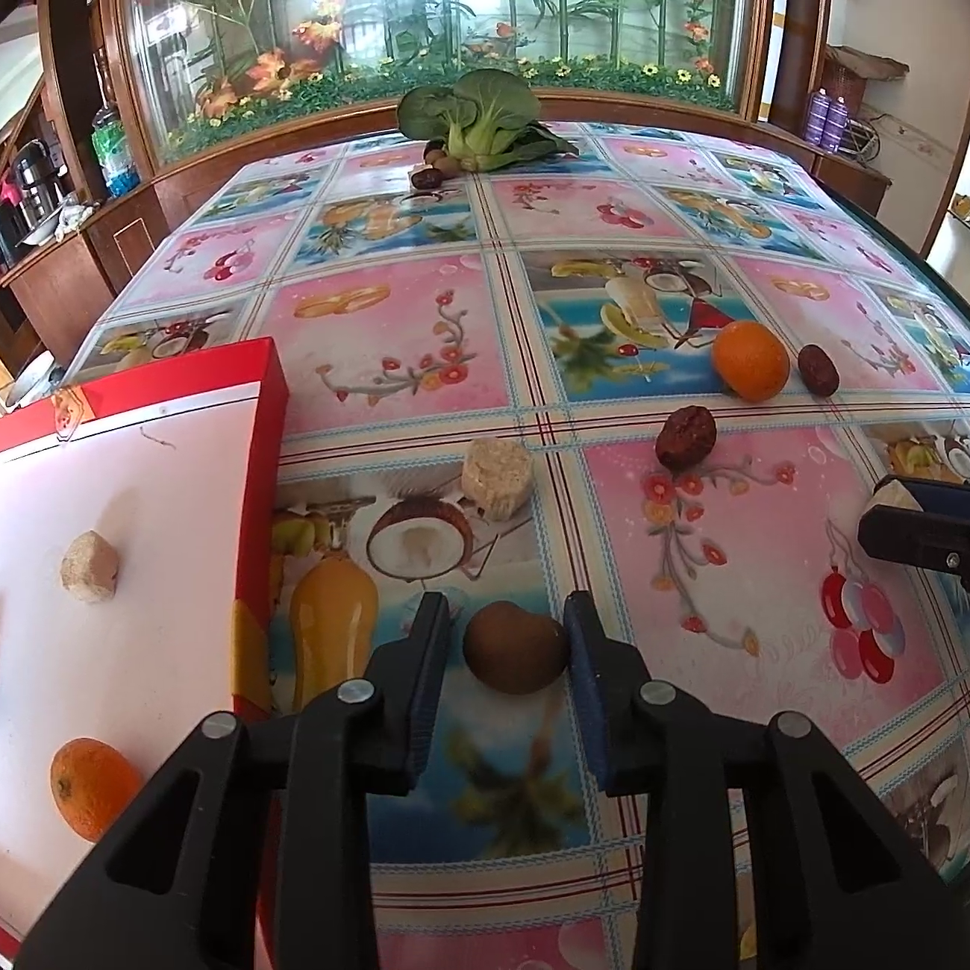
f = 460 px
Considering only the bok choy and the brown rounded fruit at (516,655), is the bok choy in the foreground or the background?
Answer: The background.
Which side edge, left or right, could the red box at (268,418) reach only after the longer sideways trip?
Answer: Right.
